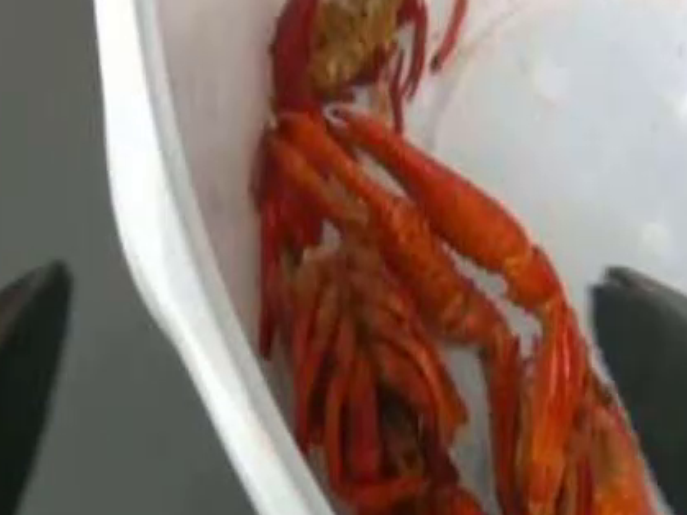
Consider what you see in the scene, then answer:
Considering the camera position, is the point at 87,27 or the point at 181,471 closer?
the point at 181,471

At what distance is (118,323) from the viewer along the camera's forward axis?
0.575ft

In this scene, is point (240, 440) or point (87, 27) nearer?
point (240, 440)

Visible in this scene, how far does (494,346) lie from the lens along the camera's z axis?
0.578 ft

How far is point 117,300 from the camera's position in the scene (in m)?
0.18

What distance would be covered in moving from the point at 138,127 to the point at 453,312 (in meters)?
0.10

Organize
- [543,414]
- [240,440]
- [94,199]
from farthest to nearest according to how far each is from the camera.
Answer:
1. [94,199]
2. [543,414]
3. [240,440]

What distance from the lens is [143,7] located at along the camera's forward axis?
0.10 metres

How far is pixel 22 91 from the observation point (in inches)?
7.48

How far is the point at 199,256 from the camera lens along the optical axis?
88 millimetres

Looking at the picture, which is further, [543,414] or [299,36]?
[299,36]

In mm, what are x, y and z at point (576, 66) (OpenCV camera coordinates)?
(59, -37, 214)

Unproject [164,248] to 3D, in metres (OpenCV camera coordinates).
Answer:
(-0.020, -0.001, 0.085)

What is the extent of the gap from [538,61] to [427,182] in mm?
58

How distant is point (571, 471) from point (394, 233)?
0.05m

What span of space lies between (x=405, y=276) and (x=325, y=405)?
30 mm

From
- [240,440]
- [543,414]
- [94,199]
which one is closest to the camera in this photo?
[240,440]

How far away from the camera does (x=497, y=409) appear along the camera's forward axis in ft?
0.57

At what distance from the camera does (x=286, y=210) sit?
0.564ft

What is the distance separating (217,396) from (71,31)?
13.9 cm

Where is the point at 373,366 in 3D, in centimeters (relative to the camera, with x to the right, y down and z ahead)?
(0.5, 1.6, 15.8)

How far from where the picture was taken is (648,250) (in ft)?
0.66

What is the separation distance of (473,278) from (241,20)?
0.07 metres
